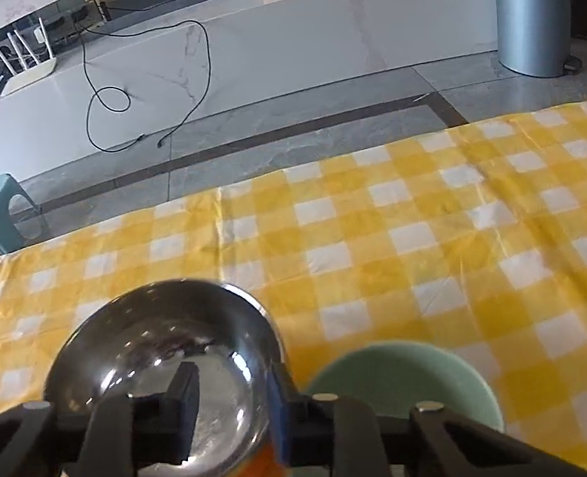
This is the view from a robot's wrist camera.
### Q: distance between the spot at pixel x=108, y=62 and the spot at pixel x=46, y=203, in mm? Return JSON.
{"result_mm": 452}

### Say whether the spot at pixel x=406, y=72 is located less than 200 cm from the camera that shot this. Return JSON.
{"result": true}

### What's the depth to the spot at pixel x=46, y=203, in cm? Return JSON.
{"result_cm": 126.4}

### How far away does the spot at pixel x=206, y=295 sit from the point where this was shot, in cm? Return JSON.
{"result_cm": 22.1}

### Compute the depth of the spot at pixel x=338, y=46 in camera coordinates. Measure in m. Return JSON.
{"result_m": 1.331}

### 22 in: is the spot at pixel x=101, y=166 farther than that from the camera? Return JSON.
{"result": true}

